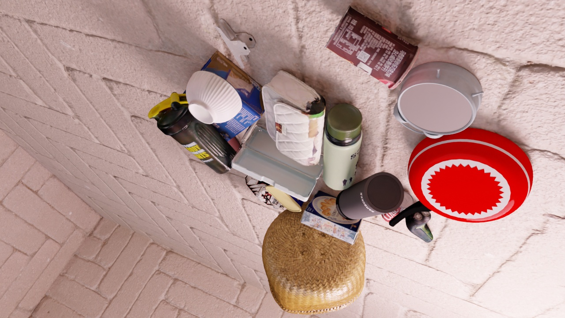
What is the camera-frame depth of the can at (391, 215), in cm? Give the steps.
Edge pixels: (384, 220), (410, 195)
Actual size parallel to the image plane: about 8.6 cm
Size in pixels = sqrt((410 - 384)^2 + (220 - 195)^2) = 36 px
Focal length: about 410 px
Distance from the camera = focal length * actual size / size in pixels = 410 * 8.6 / 36 = 97.9 cm
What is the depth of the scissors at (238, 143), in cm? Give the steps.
Edge pixels: (255, 122), (229, 166)
Actual size parallel to the image plane: about 11.7 cm
Size in pixels = sqrt((255 - 229)^2 + (166 - 122)^2) = 51 px
Distance from the camera = focal length * actual size / size in pixels = 410 * 11.7 / 51 = 94.1 cm
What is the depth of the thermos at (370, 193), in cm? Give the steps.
Edge pixels: (337, 208), (402, 186)
Actual size parallel to the image plane: about 15.7 cm
Size in pixels = sqrt((402 - 337)^2 + (208 - 186)^2) = 69 px
Distance from the camera = focal length * actual size / size in pixels = 410 * 15.7 / 69 = 93.3 cm
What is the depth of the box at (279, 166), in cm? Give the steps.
Edge pixels: (241, 144), (316, 182)
Actual size parallel to the image plane: about 19.8 cm
Size in pixels = sqrt((316 - 241)^2 + (182 - 144)^2) = 84 px
Distance from the camera = focal length * actual size / size in pixels = 410 * 19.8 / 84 = 96.6 cm
